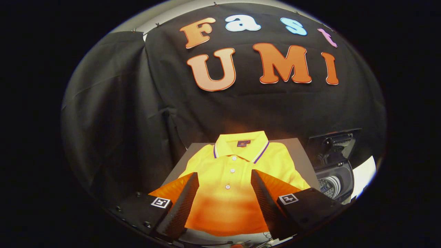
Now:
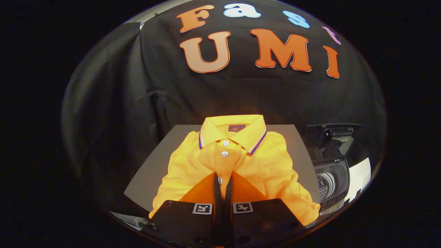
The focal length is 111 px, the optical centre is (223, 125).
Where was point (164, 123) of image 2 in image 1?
[175, 140]
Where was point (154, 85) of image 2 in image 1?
[165, 102]
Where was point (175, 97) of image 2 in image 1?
[185, 115]
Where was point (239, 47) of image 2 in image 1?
[243, 64]
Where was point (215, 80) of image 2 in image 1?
[223, 97]
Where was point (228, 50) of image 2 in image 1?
[234, 67]
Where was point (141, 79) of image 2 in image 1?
[151, 96]
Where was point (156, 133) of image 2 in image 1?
[168, 149]
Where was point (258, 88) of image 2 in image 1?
[263, 103]
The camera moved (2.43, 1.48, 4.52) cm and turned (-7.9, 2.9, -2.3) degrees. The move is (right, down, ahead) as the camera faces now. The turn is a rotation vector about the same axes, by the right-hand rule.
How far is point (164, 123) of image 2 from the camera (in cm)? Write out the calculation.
In image 1: (175, 140)
Lens distortion: too large to triangulate
Estimated depth ≈ 72.8 cm
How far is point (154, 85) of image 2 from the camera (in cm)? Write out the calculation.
In image 1: (165, 102)
Lens distortion: too large to triangulate
Estimated depth ≈ 58.9 cm
